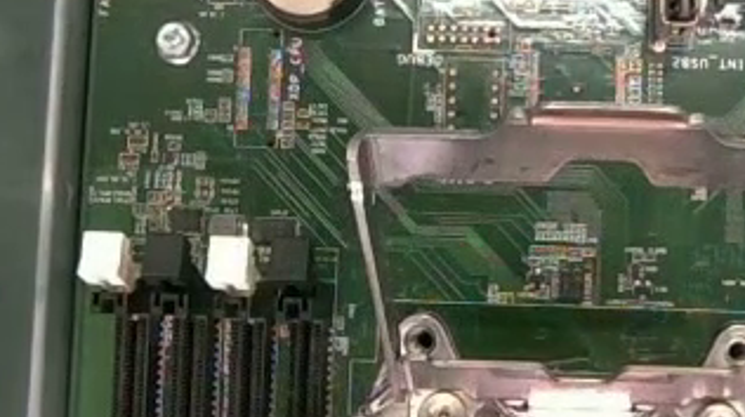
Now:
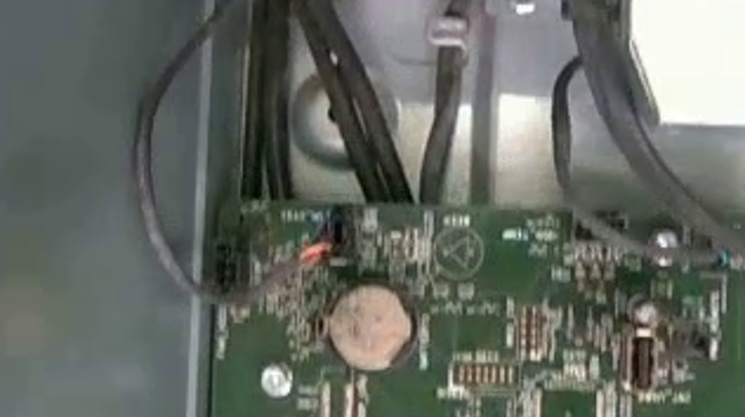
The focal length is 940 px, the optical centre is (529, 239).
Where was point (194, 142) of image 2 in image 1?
out of view
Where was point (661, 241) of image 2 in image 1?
out of view
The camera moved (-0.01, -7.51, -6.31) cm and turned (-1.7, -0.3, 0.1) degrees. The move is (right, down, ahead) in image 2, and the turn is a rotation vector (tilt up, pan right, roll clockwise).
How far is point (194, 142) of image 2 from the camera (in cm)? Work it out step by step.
Same point in image 1: out of view, so can't triangulate
Depth ≈ 22.1 cm
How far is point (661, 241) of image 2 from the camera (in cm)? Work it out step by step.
Same point in image 1: out of view, so can't triangulate
Depth ≈ 22.9 cm
